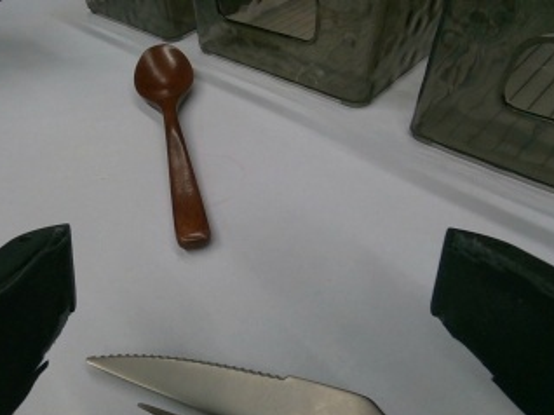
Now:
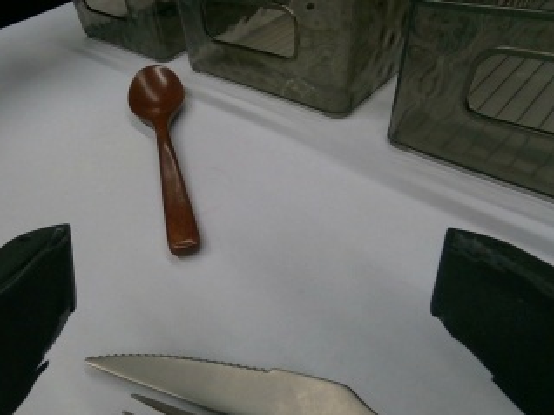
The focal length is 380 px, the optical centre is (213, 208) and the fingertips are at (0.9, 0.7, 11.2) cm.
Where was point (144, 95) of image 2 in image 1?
[151, 76]
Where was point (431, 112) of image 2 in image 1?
[458, 104]
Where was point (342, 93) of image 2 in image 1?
[362, 81]
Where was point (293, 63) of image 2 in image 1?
[311, 47]
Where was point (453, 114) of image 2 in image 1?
[484, 107]
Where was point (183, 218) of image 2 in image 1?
[192, 210]
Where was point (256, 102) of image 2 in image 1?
[270, 87]
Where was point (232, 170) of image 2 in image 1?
[244, 159]
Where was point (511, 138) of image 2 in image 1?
[544, 134]
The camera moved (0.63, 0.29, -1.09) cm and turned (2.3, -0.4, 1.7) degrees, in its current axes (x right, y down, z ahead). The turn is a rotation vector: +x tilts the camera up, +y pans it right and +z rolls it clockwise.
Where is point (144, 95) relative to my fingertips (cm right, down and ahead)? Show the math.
Match in image 1: (151, 76)
Lens distortion: small
Corrected for the turn = (151, 76) rotated by (-2.3, 0.4, -1.7) degrees = (151, 95)
Shift in x = 151 - 144 = 7 px, too small to triangulate
Estimated depth ≈ 26.3 cm
Right of the camera = (x - centre x) · depth / focal length = (144 - 213) · 26.3 / 380 = -4.8 cm
Down from the camera = (y - centre y) · depth / focal length = (95 - 208) · 26.3 / 380 = -7.8 cm
From the fingertips = (right, down, depth) - fingertips = (-4.8, -7.8, 26.3) - (0.9, 0.7, 11.2) = (-5.7, -8.5, 15.1) cm
Between the fingers? no
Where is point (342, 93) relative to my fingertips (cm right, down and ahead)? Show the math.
Match in image 1: (362, 81)
Lens distortion: small
Corrected for the turn = (362, 81) rotated by (-2.3, 0.4, -1.7) degrees = (360, 93)
Shift in x = 360 - 342 = 18 px
Pixels from centre = 360 - 213 = 147 px
Depth = (focal length · move right - pixels from centre · move ahead) / shift = (380 · 0.63 - 147 · (-1.09)) / 18 = (239.4 - (-160.23)) / 18 = 399.63 / 18 = 22.2 cm
Right of the camera = (x - centre x) · depth / focal length = (342 - 213) · 22.2 / 380 = 7.5 cm
Down from the camera = (y - centre y) · depth / focal length = (93 - 208) · 22.2 / 380 = -6.7 cm
From the fingertips = (right, down, depth) - fingertips = (7.5, -6.7, 22.2) - (0.9, 0.7, 11.2) = (6.6, -7.4, 11.0) cm
Between the fingers? no
